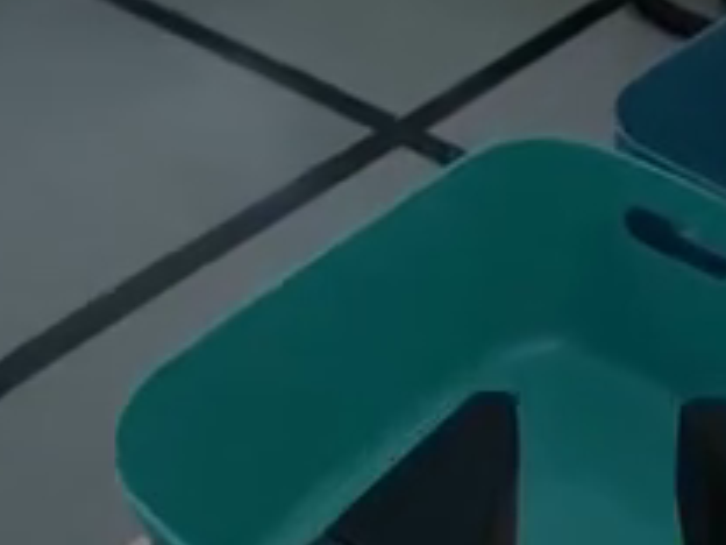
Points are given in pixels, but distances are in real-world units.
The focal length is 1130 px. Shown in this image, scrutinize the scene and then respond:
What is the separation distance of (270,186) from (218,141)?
195mm

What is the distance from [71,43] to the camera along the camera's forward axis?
2646 mm

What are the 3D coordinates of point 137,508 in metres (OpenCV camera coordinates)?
(-0.071, 0.075, 0.375)

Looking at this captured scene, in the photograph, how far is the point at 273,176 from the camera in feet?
7.270

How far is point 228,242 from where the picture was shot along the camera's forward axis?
205.6cm

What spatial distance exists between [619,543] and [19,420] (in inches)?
55.18

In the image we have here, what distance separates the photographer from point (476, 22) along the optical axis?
2672 mm

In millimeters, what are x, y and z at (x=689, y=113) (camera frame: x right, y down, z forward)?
(186, -90, 624)

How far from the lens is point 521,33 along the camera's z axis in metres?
2.621

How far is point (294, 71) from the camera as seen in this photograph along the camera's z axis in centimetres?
252.1

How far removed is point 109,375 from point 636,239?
140.3 centimetres

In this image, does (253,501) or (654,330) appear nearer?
(253,501)

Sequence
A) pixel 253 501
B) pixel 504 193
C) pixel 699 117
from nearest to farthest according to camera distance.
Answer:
pixel 253 501 → pixel 504 193 → pixel 699 117

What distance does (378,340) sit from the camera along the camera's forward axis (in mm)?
517

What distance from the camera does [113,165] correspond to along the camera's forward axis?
225.7 cm

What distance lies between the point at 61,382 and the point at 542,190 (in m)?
1.396

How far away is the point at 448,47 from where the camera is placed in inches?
101.83

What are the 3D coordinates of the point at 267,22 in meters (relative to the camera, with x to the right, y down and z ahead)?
(-0.215, -0.585, 2.698)

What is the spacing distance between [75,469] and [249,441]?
1265 millimetres

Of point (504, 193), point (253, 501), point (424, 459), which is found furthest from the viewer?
point (504, 193)

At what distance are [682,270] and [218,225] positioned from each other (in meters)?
1.644

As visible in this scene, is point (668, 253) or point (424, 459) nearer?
point (424, 459)
